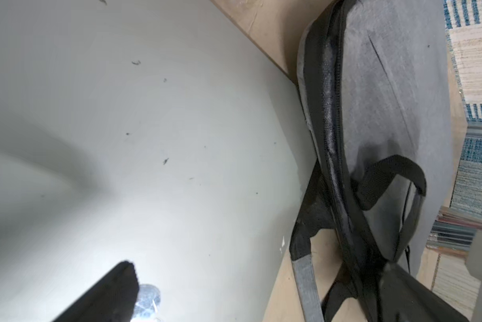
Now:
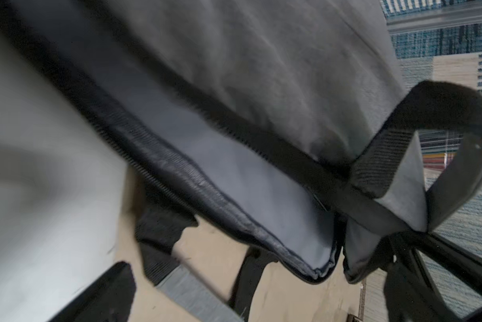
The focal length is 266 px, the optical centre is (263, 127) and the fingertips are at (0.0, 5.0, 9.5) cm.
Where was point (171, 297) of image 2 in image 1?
[297, 276]
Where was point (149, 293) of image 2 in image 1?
[289, 265]
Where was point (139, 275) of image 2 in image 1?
[287, 247]
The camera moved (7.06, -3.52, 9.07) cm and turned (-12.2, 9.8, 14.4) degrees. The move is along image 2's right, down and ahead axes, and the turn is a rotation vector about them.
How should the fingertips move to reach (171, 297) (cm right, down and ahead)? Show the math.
Same point in image 1: (297, 276)
Lens distortion: small
With the camera's turn undone = (297, 276) rotated by (12.2, -9.8, -14.4) degrees = (276, 201)
Disparity in x = 276 - 171 = 105 px
Pixels from centre = 276 - 263 = 13 px
Depth = (focal length * move right - pixels from centre * move ahead) / disparity = (266 * 7.06 - 13 * 9.07) / 105 = (1877.96 - 117.91) / 105 = 1760.05 / 105 = 16.8 cm
Right of the camera ~ -5.8 cm
Down from the camera ~ 10.1 cm
Offset = (right, down, depth) - fingertips = (-5.8, 10.1, 16.8) - (0.0, 5.0, 9.5) = (-5.8, 5.1, 7.3) cm
Between the fingers? no
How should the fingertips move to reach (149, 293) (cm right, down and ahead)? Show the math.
Same point in image 1: (289, 265)
Lens distortion: small
With the camera's turn undone = (289, 265) rotated by (12.2, -9.8, -14.4) degrees = (267, 195)
Disparity in x = 267 - 149 = 118 px
Pixels from centre = 267 - 263 = 4 px
Depth = (focal length * move right - pixels from centre * move ahead) / disparity = (266 * 7.06 - 4 * 9.07) / 118 = (1877.96 - 36.28) / 118 = 1841.68 / 118 = 15.6 cm
Right of the camera ~ -6.7 cm
Down from the camera ~ 9.2 cm
Offset = (right, down, depth) - fingertips = (-6.7, 9.2, 15.6) - (0.0, 5.0, 9.5) = (-6.7, 4.2, 6.1) cm
Between the fingers? no
